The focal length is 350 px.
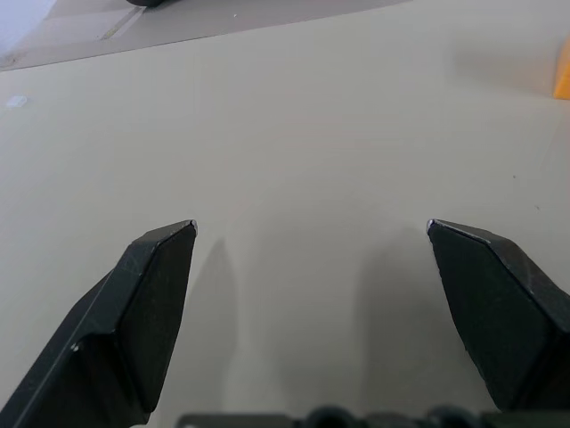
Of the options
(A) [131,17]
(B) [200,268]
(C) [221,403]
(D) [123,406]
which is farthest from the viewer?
(A) [131,17]

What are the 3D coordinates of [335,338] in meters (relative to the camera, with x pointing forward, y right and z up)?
(0.097, 0.014, -0.034)

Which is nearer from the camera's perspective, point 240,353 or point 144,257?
point 144,257

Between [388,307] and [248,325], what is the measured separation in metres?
0.041

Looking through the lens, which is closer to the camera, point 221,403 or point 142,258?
point 142,258

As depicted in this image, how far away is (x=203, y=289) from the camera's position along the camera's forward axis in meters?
0.115

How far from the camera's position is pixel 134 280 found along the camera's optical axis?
0.213ft

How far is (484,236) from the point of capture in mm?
78

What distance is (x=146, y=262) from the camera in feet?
0.226

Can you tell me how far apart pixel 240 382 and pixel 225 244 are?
0.156 feet

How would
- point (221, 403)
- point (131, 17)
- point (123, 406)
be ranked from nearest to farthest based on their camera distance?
point (123, 406) < point (221, 403) < point (131, 17)

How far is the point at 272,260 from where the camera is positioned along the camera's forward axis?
0.383 ft

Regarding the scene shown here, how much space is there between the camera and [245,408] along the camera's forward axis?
9.0 centimetres

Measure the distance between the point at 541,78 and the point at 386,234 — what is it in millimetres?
108

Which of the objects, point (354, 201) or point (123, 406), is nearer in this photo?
point (123, 406)

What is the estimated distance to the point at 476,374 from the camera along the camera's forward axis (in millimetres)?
80

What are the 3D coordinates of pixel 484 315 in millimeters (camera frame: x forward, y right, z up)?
(73, 42, -21)

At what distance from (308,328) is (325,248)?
2.7 centimetres

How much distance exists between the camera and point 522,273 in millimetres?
67

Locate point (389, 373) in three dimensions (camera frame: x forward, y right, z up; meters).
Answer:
(0.087, 0.026, -0.039)

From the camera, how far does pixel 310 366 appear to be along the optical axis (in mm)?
93

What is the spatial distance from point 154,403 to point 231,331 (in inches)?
1.42

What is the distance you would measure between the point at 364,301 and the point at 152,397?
60mm
